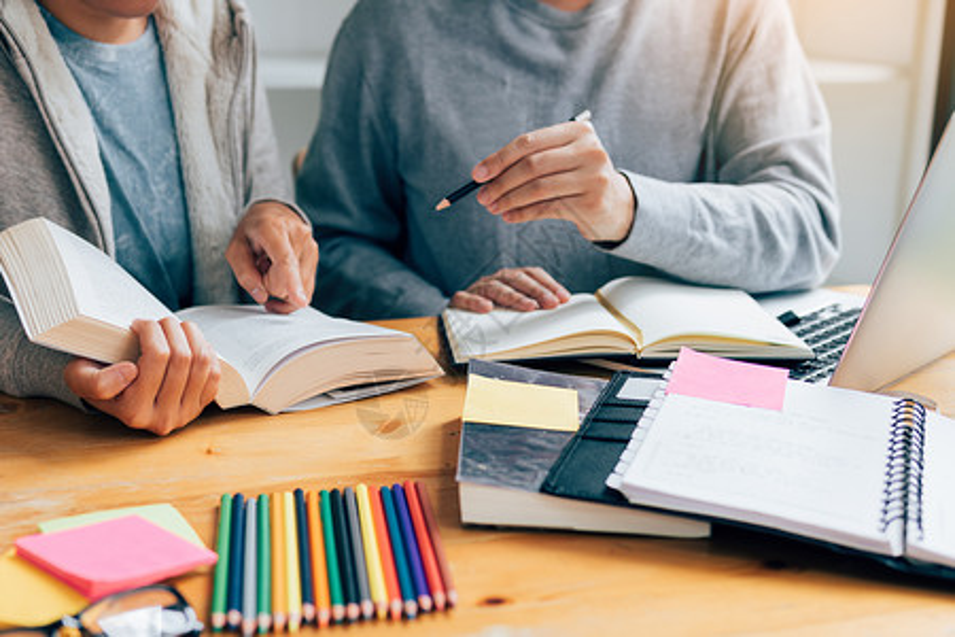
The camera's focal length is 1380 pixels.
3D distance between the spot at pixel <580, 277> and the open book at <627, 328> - 30 centimeters
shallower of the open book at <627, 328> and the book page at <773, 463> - The book page
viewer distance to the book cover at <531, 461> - 83 centimeters
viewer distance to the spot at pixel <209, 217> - 128 centimeters
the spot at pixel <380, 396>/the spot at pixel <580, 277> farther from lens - The spot at pixel <580, 277>
